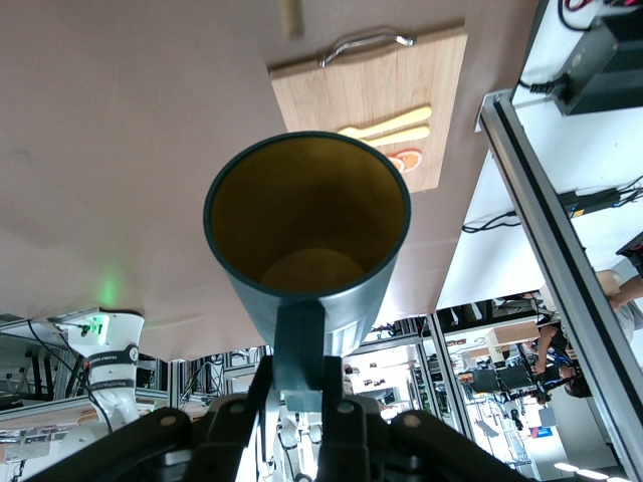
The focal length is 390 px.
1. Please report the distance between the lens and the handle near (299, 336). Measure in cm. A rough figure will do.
14
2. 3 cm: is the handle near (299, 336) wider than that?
No.
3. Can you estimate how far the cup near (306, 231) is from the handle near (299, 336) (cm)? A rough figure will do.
10
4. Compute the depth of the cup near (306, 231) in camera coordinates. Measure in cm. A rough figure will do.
23
